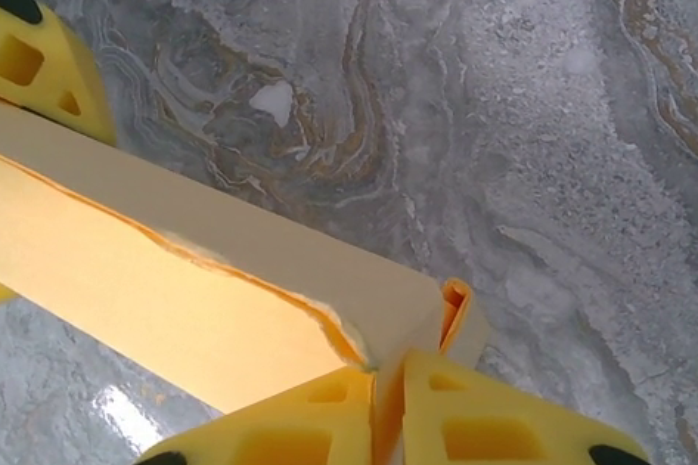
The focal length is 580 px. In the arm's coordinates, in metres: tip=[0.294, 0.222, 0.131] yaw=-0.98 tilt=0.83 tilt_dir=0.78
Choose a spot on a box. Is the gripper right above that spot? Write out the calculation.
Box: pixel (126, 256)
Going straight down, the gripper lands at: (452, 387)
Offset right in the image ≈ -0.057 m
Offset up in the image ≈ 0.027 m
Image right, in the arm's axes = (cos(yaw), sin(yaw)) = (cos(-0.98), sin(-0.98)) = (0.557, -0.830)
Image up, in the arm's axes = (-sin(yaw), cos(yaw)) = (0.830, 0.557)
Move = offset right × image right + offset up × image up = -0.057 × (0.557, -0.830) + 0.027 × (0.830, 0.557) = (-0.009, 0.062) m
Target = tip + move = (0.294, 0.222) + (-0.009, 0.062) = (0.285, 0.284) m
Distance to move = √((-0.009)² + 0.062²) = 0.063 m
Lined up (within 0.02 m)? 0.063 ≥ 0.02, so no
